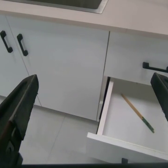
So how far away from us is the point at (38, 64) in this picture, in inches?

About 28.6 in from the camera.

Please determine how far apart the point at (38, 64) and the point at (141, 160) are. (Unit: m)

That's roughly 0.582 m.

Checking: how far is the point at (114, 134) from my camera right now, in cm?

Roughly 68.0 cm.

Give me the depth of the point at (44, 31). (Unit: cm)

Estimated at 57.1 cm.

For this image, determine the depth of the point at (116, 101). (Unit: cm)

The camera is 79.7 cm from the point at (116, 101).

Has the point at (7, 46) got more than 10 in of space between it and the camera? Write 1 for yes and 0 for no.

1

